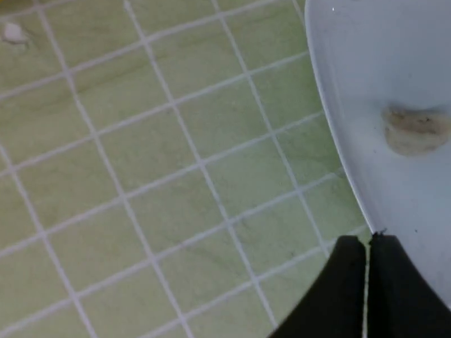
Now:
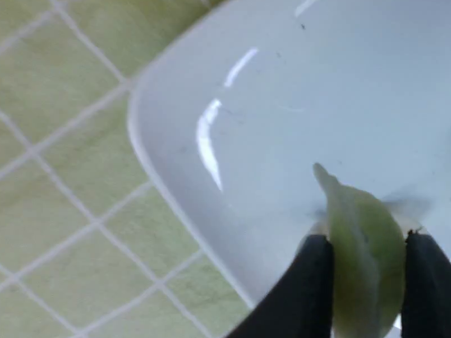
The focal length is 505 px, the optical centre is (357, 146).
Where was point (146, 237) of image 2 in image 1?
[273, 95]
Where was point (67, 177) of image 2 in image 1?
[235, 39]
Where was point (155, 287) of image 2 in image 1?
[269, 135]
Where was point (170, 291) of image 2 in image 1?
[278, 140]
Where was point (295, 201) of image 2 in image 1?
[381, 91]
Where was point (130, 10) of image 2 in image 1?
out of view
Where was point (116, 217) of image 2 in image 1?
[258, 74]
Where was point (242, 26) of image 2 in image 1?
out of view
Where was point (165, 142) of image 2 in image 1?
[319, 19]
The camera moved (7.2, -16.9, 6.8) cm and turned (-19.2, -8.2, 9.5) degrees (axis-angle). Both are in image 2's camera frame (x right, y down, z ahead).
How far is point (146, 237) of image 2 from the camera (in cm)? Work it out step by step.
In image 1: (273, 95)
Lens distortion: small
With the camera's turn undone = (273, 95) rotated by (19.2, 8.2, -9.5) degrees = (319, -76)
Parallax in y = -76 - 237 = -313 px
Pixels from centre = -76 - 146 = -222 px
Depth = (focal length * move down - pixels from centre * move ahead) / parallax = (505 * (-16.9) - (-222) * 6.8) / (-313) = (-8534.5 - (-1509.6)) / (-313) = -7024.9 / (-313) = 22.4 cm
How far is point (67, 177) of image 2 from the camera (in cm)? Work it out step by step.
In image 1: (235, 39)
Lens distortion: small
With the camera's turn undone = (235, 39) rotated by (19.2, 8.2, -9.5) degrees = (266, -133)
Parallax in y = -133 - 177 = -310 px
Pixels from centre = -133 - 146 = -279 px
Depth = (focal length * move down - pixels from centre * move ahead) / parallax = (505 * (-16.9) - (-279) * 6.8) / (-310) = (-8534.5 - (-1897.2)) / (-310) = -6637.3 / (-310) = 21.4 cm
